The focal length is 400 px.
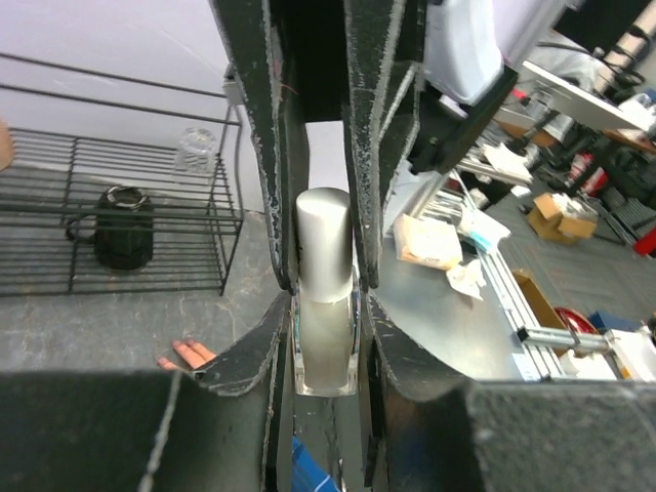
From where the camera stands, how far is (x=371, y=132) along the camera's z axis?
106 millimetres

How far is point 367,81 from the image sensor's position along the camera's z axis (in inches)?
4.07

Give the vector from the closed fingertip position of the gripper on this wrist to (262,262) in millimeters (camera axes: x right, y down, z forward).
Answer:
(-129, 10, 592)

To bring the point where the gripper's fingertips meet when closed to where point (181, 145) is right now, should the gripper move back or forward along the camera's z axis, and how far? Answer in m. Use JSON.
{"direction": "forward", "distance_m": 0.424}

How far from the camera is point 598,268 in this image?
3.13 meters

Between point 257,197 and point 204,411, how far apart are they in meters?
0.84

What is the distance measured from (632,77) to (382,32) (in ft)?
13.33

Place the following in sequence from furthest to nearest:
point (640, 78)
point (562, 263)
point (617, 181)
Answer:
1. point (617, 181)
2. point (640, 78)
3. point (562, 263)

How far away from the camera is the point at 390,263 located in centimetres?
87.1

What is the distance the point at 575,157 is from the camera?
418.0 centimetres

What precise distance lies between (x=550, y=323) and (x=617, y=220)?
10.887ft

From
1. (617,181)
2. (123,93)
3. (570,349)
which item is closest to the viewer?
(123,93)

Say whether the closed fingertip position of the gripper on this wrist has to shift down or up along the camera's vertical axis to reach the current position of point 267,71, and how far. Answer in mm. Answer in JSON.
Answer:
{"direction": "up", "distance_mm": 65}

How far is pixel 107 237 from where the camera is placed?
57.3cm

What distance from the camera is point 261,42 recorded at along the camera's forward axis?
0.10 metres

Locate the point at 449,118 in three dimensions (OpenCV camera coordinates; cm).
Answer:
(12.3, -13.7, 42.5)

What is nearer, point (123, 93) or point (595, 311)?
point (123, 93)

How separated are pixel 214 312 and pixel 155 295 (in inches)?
3.62

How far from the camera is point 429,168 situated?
45.5cm

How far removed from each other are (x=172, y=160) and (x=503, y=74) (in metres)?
0.62

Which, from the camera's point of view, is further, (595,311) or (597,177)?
(597,177)

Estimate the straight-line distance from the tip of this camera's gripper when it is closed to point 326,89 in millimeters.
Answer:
80

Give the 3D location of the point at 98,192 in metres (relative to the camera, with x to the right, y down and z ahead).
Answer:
(-0.414, -0.097, 0.702)

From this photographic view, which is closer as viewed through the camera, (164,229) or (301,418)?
(301,418)

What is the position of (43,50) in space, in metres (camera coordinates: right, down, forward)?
(-0.459, -0.311, 0.628)

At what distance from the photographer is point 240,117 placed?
0.74m

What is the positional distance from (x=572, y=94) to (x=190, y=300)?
0.98 metres
